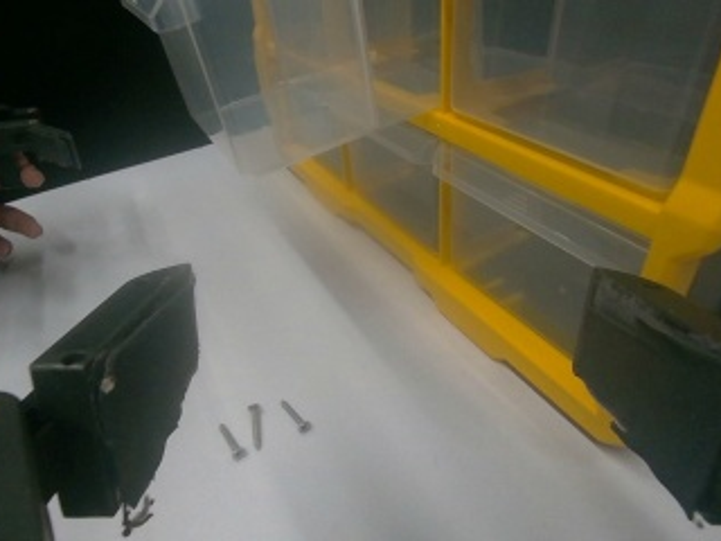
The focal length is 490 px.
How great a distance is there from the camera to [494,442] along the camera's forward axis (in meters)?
0.234

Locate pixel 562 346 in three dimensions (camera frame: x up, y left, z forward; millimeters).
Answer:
(-36, -96, 239)

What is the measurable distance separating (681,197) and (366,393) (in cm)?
17.1

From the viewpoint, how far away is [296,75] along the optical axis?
8.05 inches

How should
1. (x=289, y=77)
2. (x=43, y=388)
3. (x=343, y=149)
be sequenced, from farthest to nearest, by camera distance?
(x=343, y=149) → (x=289, y=77) → (x=43, y=388)

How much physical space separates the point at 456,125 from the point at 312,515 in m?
0.191

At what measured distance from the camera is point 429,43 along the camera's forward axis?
226mm

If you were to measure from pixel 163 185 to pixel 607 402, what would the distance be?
47.8cm

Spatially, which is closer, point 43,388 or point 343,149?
point 43,388

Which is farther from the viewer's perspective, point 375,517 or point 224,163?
point 224,163

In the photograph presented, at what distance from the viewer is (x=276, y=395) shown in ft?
0.879

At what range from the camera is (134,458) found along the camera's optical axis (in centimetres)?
7.0

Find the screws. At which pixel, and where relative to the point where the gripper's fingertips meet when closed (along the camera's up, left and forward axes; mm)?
(257, 429), offset (-76, 56, 138)

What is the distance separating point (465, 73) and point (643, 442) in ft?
0.606

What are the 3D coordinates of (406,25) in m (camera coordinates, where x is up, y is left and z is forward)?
(0.109, -0.020, 0.219)

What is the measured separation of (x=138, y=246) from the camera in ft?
1.307

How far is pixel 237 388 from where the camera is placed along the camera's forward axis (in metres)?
0.274

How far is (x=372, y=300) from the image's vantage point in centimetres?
32.2
